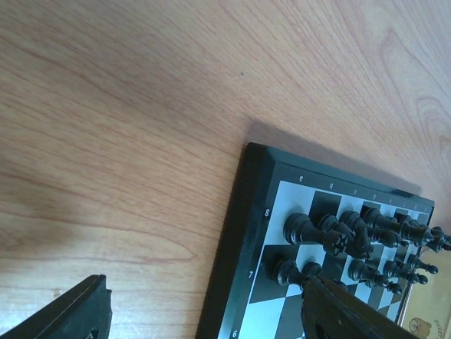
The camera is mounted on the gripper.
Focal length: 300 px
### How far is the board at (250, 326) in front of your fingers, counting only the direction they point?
40 millimetres

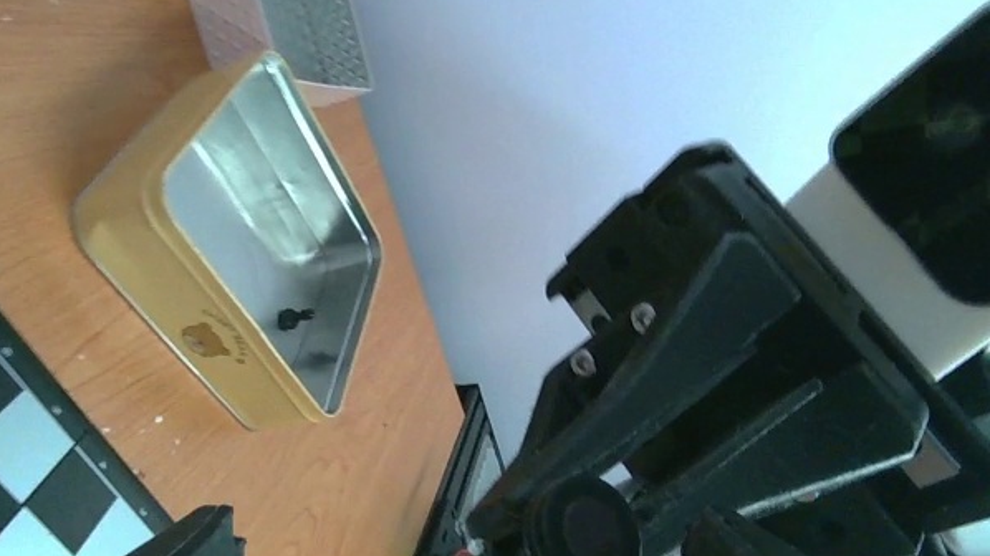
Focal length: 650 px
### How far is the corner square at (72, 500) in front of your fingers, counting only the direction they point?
136 millimetres

